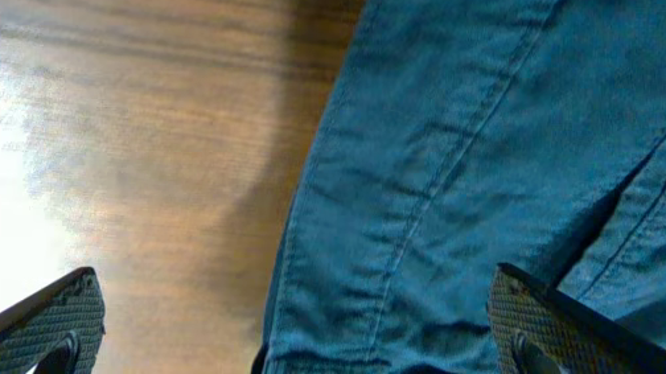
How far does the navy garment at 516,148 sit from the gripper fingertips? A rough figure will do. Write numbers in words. Seven centimetres.
